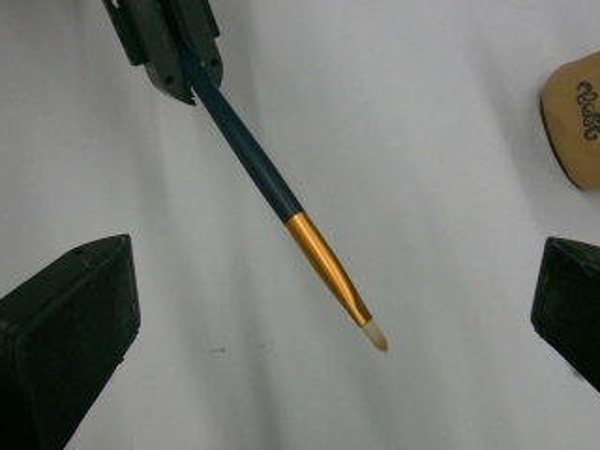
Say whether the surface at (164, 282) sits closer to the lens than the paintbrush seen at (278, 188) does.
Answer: no
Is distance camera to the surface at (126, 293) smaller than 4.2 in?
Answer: yes
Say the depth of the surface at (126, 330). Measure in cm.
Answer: 8.3 cm
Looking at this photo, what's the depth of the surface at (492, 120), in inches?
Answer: 9.5 in
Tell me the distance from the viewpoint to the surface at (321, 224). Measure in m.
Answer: 0.204 m
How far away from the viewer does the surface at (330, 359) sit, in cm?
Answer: 18.6 cm
